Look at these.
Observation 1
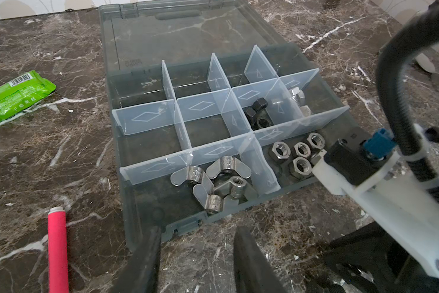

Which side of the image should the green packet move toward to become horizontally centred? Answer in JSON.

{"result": "right"}

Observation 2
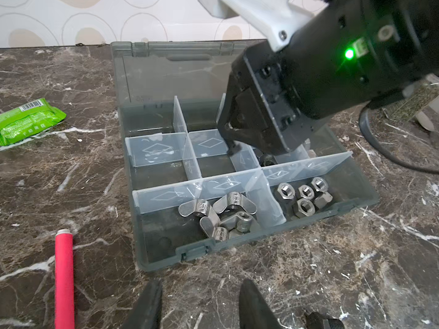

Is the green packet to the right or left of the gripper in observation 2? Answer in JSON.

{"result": "left"}

